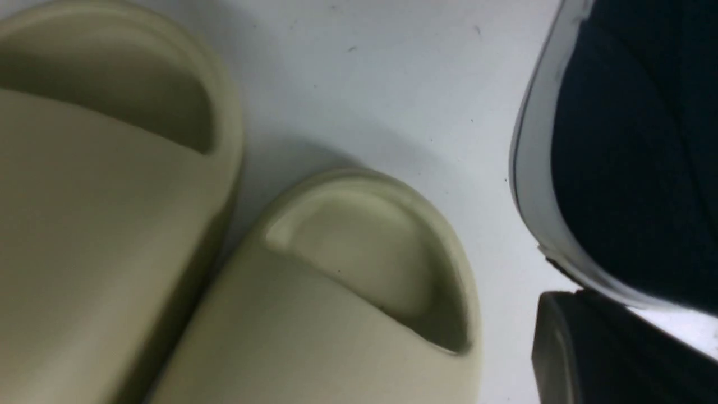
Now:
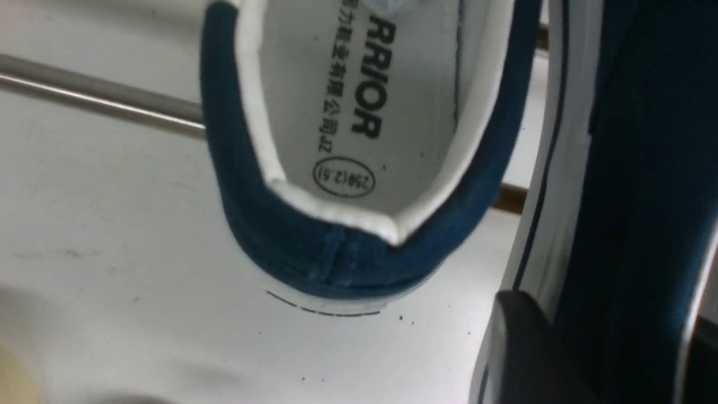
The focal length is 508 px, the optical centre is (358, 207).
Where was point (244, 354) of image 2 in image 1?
[452, 141]
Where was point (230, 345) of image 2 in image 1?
[439, 128]
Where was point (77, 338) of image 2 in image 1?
[284, 78]
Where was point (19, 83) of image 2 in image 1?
out of view
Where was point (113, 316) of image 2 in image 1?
[324, 64]
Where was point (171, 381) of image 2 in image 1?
[373, 149]
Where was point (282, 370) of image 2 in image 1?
[486, 168]
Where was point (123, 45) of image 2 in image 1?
out of view
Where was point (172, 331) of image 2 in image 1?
[383, 97]
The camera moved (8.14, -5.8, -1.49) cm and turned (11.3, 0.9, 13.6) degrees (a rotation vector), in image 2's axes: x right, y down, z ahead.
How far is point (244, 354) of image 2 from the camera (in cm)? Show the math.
Match in image 1: (452, 141)
Lens distortion: small
Corrected for the turn = (452, 141) rotated by (-11.3, -0.9, -13.6) degrees = (437, 222)
Parallax in x = 437 − 244 = 193 px
Pixels from centre = 437 − 358 = 79 px
Depth = (focal length × move right − pixels from centre × move ahead) ÷ parallax = (508 × 8.14 − 79 × (-1.49)) ÷ 193 = (4135.12 − (-117.71)) ÷ 193 = 4252.83 ÷ 193 = 22.0 cm
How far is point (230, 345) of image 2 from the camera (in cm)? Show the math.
Match in image 1: (439, 128)
Lens distortion: small
Corrected for the turn = (439, 128) rotated by (-11.3, -0.9, -13.6) degrees = (421, 212)
Parallax in x = 421 − 230 = 191 px
Pixels from centre = 421 − 358 = 63 px
Depth = (focal length × move right − pixels from centre × move ahead) ÷ parallax = (508 × 8.14 − 63 × (-1.49)) ÷ 191 = (4135.12 − (-93.87)) ÷ 191 = 4228.99 ÷ 191 = 22.1 cm
